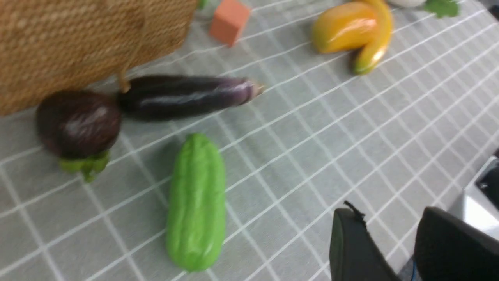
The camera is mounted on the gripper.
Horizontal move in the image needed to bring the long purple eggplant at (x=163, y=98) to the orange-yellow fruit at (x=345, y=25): right.
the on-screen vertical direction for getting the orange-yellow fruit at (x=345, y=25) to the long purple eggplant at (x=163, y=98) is down
